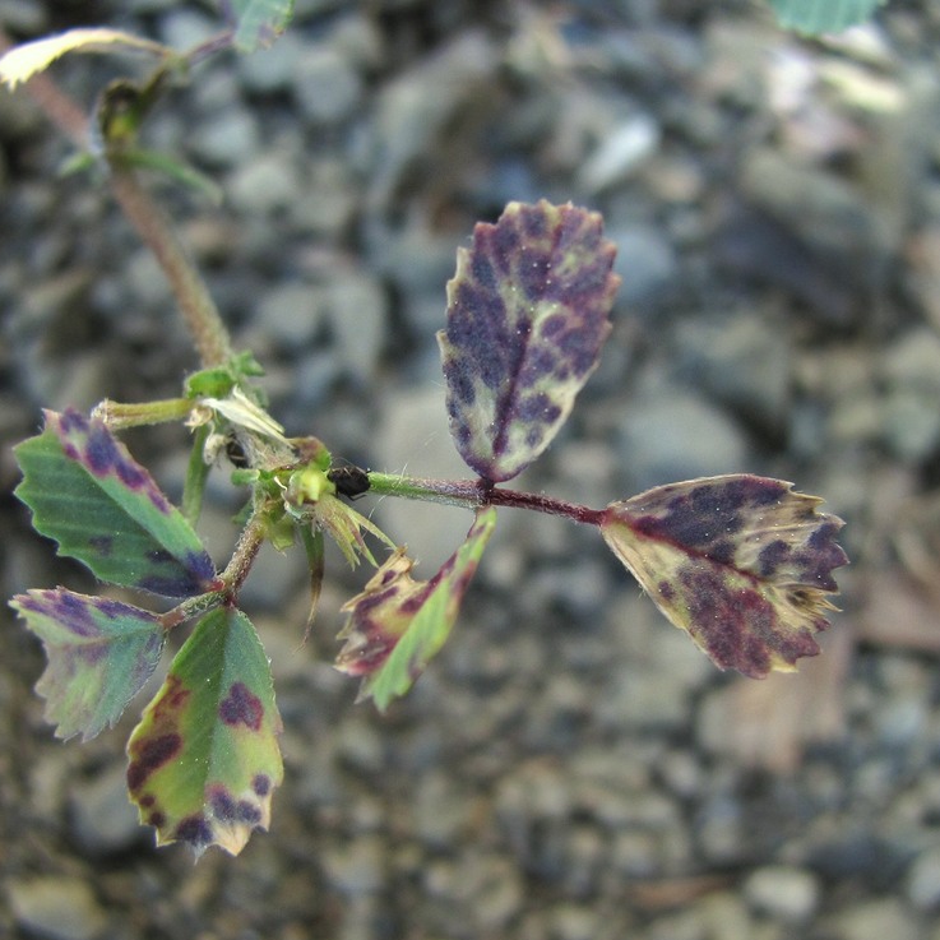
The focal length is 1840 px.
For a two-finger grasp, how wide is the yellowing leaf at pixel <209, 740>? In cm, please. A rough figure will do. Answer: 1 cm.
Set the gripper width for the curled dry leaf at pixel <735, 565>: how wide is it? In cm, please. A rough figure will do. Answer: 1 cm.
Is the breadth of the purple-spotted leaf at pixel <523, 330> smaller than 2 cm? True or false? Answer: True.
